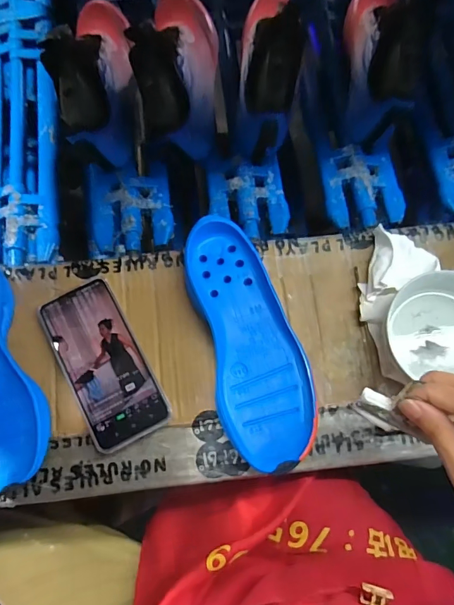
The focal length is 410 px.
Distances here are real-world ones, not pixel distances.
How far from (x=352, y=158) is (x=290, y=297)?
0.215m

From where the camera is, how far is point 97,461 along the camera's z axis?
1.230 feet

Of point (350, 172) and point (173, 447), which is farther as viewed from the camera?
point (350, 172)

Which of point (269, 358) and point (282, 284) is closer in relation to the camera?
point (269, 358)

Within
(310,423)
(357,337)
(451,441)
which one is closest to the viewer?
(451,441)

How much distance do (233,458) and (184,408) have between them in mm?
67

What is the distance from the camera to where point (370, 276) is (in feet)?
1.349

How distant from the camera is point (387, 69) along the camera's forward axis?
0.484 metres

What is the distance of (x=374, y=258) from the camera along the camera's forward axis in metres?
0.421

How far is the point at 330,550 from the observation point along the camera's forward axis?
400 millimetres

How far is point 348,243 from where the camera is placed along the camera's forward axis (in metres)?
0.453

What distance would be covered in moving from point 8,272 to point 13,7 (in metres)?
0.422

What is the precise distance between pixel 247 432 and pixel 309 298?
0.154 m

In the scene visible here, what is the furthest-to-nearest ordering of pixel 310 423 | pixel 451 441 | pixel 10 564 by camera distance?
1. pixel 10 564
2. pixel 310 423
3. pixel 451 441

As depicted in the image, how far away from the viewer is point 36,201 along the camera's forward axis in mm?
515

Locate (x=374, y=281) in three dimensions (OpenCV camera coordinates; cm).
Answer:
(14.2, -1.8, 40.3)

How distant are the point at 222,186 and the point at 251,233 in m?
0.077

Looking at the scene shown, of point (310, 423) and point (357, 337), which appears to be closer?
point (310, 423)

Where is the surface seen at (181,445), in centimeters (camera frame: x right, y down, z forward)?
(-4.4, 13.9, 38.1)

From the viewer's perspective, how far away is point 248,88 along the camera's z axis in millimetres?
490

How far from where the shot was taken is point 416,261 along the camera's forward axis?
42.6cm

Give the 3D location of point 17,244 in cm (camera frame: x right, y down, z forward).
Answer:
(-24.9, -6.6, 48.6)

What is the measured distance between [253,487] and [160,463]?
114 millimetres
